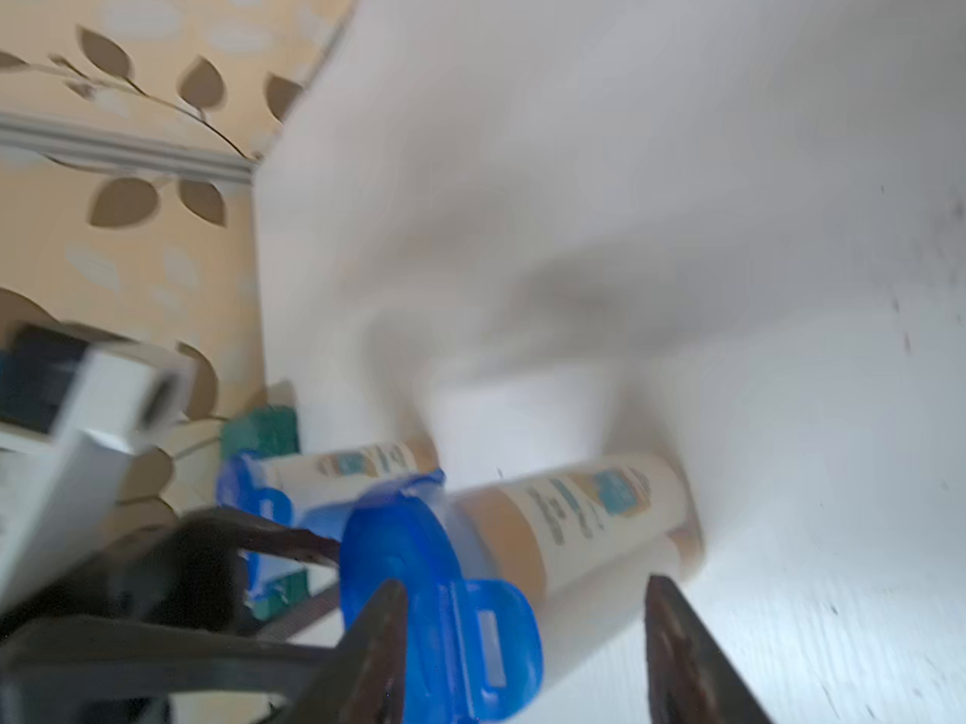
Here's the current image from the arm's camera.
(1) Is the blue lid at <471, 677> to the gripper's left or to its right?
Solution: I'd say left.
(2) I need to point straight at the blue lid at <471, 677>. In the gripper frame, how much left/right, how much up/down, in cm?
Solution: It's 1.5 cm left and 7.9 cm down.
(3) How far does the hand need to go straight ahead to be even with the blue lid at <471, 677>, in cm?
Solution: 3.5 cm forward.
